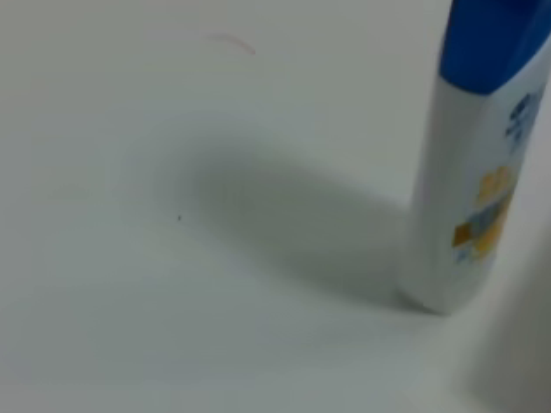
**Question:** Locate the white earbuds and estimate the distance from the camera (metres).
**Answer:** I'd need a view that shows the white earbuds, and this one doesn't.

**Question:** how far away is the shampoo bottle from the camera in this shot
Tell me briefly.
**Answer:** Somewhere near 0.362 meters.

**Question:** What distance is the point at x=167, y=273 from the camera at? Tell me briefly.
**Answer:** Close to 0.476 meters.

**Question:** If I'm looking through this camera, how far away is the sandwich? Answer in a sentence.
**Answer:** I don't see a sandwich.

